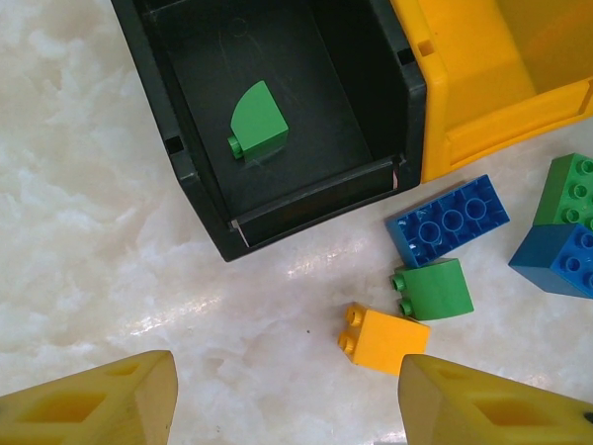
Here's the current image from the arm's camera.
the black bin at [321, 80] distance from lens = 25.6cm
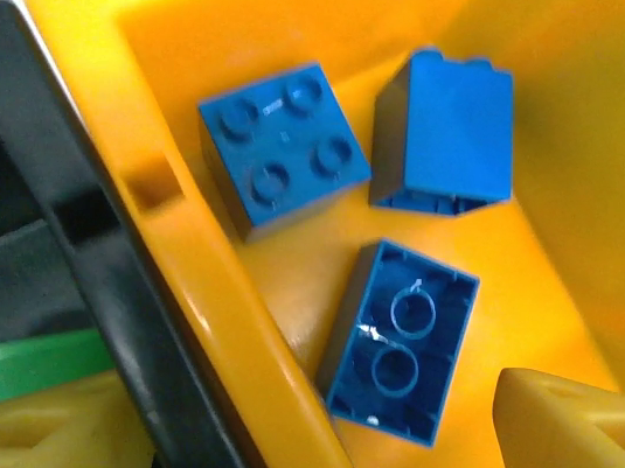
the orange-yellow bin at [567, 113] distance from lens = 12.7cm
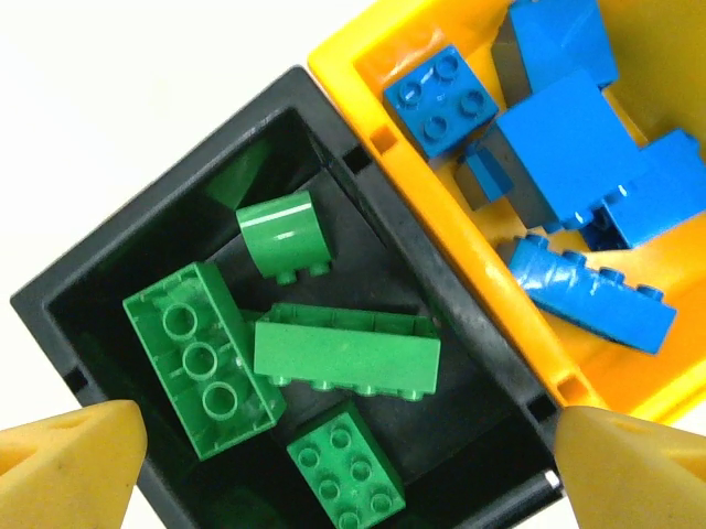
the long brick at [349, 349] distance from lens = 15.1cm
